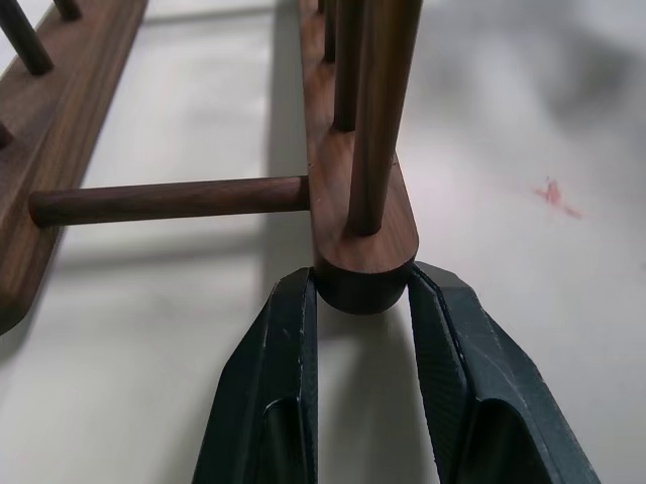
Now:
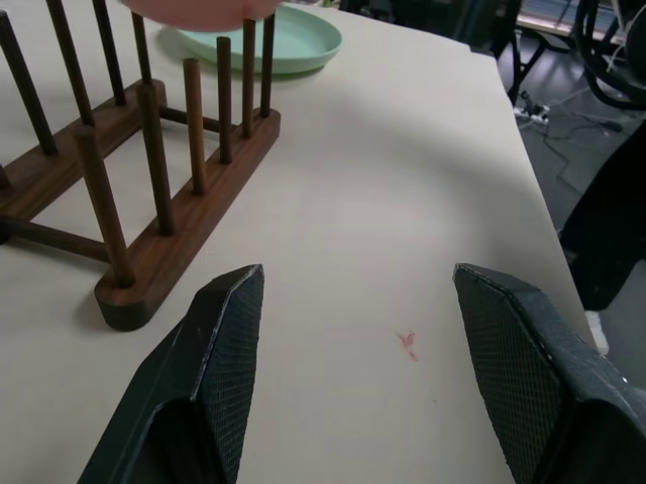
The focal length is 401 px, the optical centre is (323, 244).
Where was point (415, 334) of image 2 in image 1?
[557, 182]
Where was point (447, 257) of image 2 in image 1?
[536, 63]
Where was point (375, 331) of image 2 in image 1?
[498, 198]
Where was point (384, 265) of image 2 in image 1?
[457, 103]
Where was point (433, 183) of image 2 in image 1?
out of view
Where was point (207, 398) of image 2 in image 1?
on the gripper
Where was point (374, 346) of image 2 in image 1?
[509, 221]
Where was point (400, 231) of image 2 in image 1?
[453, 51]
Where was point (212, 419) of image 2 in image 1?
on the gripper
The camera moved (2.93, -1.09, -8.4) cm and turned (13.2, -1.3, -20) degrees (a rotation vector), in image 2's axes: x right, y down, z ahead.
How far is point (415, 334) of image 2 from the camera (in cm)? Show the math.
In image 1: (557, 182)
Lens distortion: small
Corrected for the turn = (557, 182) rotated by (-13.2, 1.3, 20) degrees = (564, 361)
Parallax in x = 564 - 415 = 149 px
Pixels from centre = 564 - 323 = 241 px
Depth = (focal length × move right - pixels from centre × move ahead) / parallax = (401 × 2.93 - 241 × (-8.4)) / 149 = (1174.93 - (-2024.4)) / 149 = 3199.33 / 149 = 21.5 cm
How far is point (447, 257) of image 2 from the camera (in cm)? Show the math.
In image 1: (536, 63)
Lens distortion: small
Corrected for the turn = (536, 63) rotated by (-13.2, 1.3, 20) degrees = (568, 242)
Parallax in x = 568 - 447 = 121 px
Pixels from centre = 568 - 323 = 245 px
Depth = (focal length × move right - pixels from centre × move ahead) / parallax = (401 × 2.93 - 245 × (-8.4)) / 121 = (1174.93 - (-2058)) / 121 = 3232.93 / 121 = 26.7 cm
